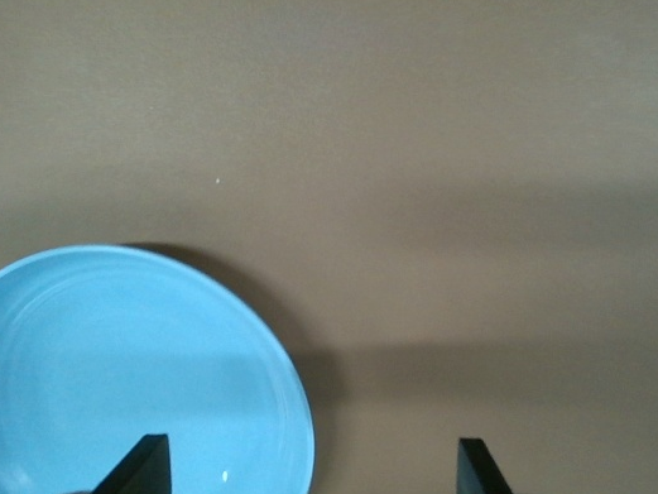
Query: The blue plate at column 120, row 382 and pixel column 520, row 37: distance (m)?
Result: 0.263 m
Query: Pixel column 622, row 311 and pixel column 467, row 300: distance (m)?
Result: 0.076 m
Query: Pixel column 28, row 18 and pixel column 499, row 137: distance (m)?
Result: 0.226 m
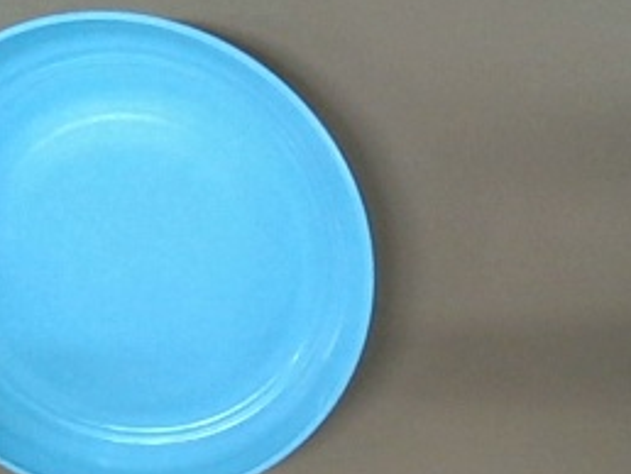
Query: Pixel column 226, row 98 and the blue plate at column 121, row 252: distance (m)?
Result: 0.077 m
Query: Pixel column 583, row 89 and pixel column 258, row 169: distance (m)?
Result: 0.128 m
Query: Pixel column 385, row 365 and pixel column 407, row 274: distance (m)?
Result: 0.040 m
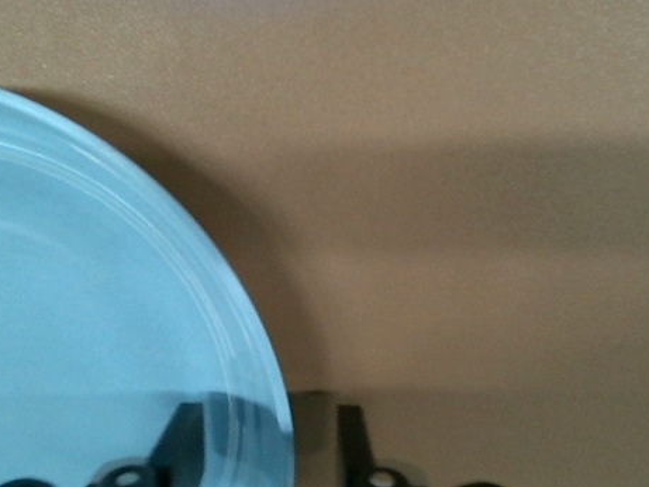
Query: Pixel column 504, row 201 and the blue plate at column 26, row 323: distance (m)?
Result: 0.140 m
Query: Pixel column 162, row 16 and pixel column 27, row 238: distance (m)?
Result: 0.072 m
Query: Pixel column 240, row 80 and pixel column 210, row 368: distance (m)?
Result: 0.079 m
